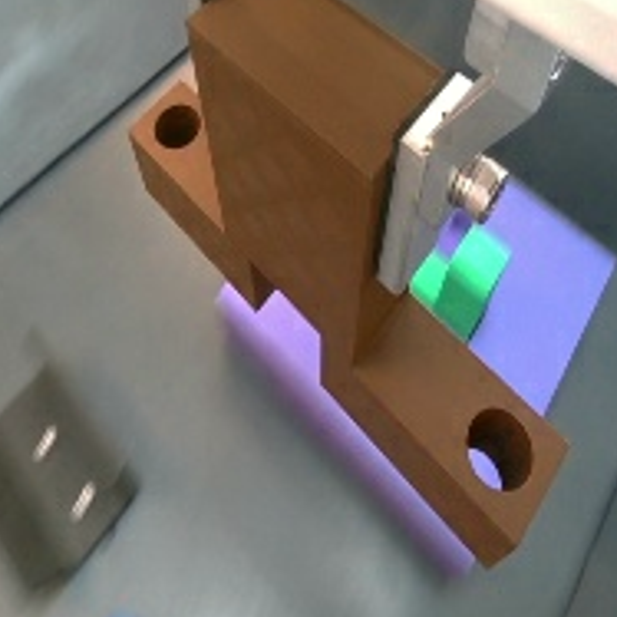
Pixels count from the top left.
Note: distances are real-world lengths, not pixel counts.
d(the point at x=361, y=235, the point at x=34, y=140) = 488 millimetres
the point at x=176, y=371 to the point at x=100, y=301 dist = 90 millimetres
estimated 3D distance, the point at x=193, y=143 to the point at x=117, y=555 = 271 millimetres
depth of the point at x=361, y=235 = 119 millimetres
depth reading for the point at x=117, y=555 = 379 millimetres
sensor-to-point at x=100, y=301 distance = 458 millimetres
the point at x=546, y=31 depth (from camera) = 69 millimetres
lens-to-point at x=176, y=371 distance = 437 millimetres
